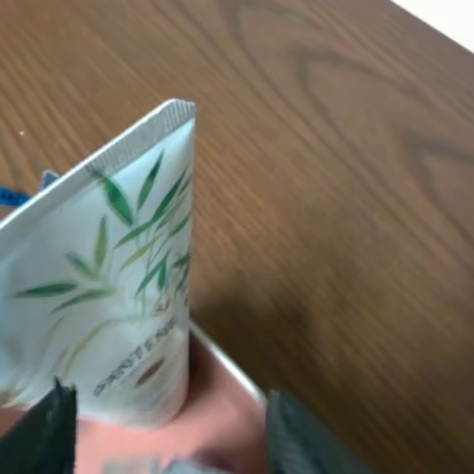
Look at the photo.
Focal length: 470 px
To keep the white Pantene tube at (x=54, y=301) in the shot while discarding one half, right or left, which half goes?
right
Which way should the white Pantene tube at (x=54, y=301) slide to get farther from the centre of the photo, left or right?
left
